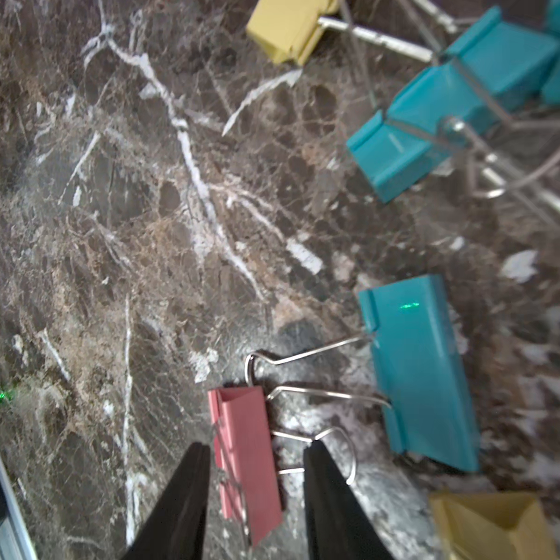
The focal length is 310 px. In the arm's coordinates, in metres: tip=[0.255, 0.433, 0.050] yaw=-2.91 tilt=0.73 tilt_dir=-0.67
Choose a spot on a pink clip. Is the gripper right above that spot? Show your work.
Pink clip: pixel (246, 461)
Going straight down, the gripper lands at: (298, 422)
Offset right in the picture ≈ -0.015 m
Offset up in the picture ≈ -0.012 m
Picture right, in the arm's axes = (cos(yaw), sin(yaw)) = (cos(-2.91), sin(-2.91)) = (-0.973, -0.230)
Picture up, in the arm's axes = (-sin(yaw), cos(yaw)) = (0.230, -0.973)
Move = offset right × picture right + offset up × picture up = -0.015 × (-0.973, -0.230) + (-0.012) × (0.230, -0.973) = (0.012, 0.015) m
New position = tip + move = (0.255, 0.433) + (0.012, 0.015) = (0.267, 0.448) m
Length of the move = √(0.012² + 0.015²) = 0.019 m
Lined up (within 0.02 m)? 0.019 < 0.02, so yes
